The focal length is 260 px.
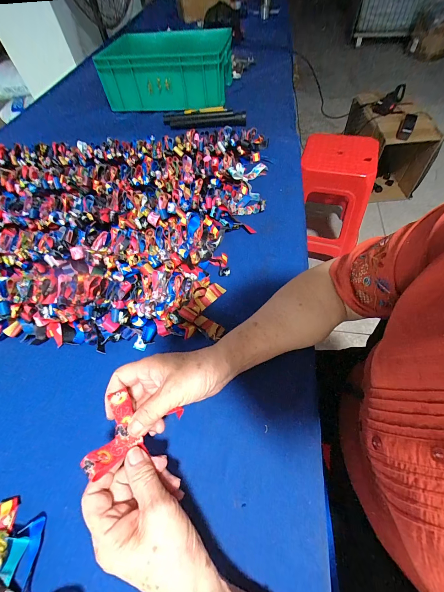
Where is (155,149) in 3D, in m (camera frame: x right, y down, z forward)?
(-0.175, -0.383, 0.676)

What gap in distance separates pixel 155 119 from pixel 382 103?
1.350 m

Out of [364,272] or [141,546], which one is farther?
[364,272]

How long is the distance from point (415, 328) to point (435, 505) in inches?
5.48

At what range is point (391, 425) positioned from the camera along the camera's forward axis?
0.250 meters

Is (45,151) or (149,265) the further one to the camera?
(45,151)

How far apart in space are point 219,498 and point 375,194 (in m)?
1.936

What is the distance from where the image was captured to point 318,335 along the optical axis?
0.370m

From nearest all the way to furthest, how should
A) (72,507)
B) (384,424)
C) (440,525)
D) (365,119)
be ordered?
(440,525)
(384,424)
(72,507)
(365,119)

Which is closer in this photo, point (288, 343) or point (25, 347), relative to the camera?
point (288, 343)

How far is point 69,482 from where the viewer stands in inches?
12.77

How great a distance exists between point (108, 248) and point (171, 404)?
1.164ft

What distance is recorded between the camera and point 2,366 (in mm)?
421

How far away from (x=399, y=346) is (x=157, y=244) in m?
0.408

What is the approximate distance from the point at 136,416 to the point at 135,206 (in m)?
0.439

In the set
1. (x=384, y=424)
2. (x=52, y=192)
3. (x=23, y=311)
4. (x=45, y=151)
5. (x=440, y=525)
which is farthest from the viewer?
(x=45, y=151)

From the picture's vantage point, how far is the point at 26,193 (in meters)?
0.613

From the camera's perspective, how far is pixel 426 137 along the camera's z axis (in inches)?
52.13

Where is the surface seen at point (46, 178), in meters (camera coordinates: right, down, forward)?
(-0.423, -0.283, 0.622)

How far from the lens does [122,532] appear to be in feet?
0.718

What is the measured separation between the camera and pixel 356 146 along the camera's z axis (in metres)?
1.050

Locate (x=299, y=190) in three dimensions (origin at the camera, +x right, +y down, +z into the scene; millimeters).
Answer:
(187, -255, 625)

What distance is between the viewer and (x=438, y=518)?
19.7cm
